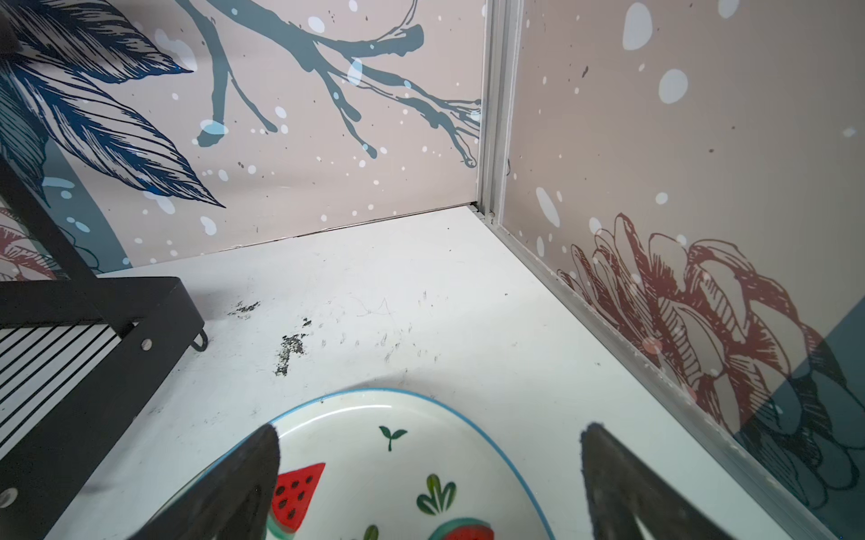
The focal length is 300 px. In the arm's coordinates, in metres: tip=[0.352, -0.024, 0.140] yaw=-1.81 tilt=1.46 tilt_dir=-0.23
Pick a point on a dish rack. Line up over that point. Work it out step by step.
Dish rack: at (94, 338)
Spot straight below the gripper: below the image
Offset right in the image ~ -0.309 m
Offset up in the image ~ 0.147 m
Image right, in the arm's axes = (cos(yaw), sin(yaw)) = (cos(-1.81), sin(-1.81)) = (-0.237, -0.972)
Image up, in the arm's axes = (-sin(yaw), cos(yaw)) = (0.972, -0.237)
Move = offset right * image right + offset up * image up = -0.309 * (-0.237, -0.972) + 0.147 * (0.972, -0.237) = (0.216, 0.266) m
Target = tip + move = (0.352, -0.024) + (0.216, 0.266) = (0.568, 0.242) m
Length of the move = sqrt(0.216**2 + 0.266**2) = 0.343 m
Already lined up (within 0.02 m)? 0.343 >= 0.02, so no
